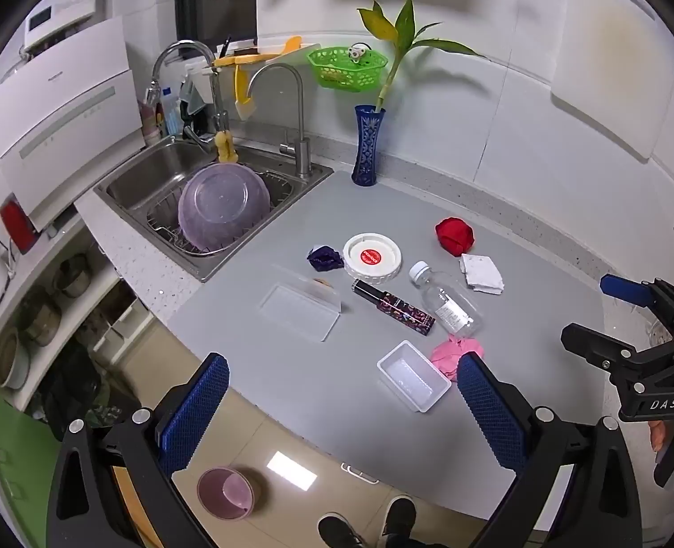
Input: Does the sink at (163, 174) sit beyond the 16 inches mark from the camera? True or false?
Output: true
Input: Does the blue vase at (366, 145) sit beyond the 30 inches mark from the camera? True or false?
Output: false
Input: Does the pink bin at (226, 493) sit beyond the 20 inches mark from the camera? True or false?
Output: true
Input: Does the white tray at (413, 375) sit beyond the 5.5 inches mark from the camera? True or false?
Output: true
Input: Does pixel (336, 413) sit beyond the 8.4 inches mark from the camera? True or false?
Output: true
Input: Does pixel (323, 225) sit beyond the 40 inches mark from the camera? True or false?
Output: false
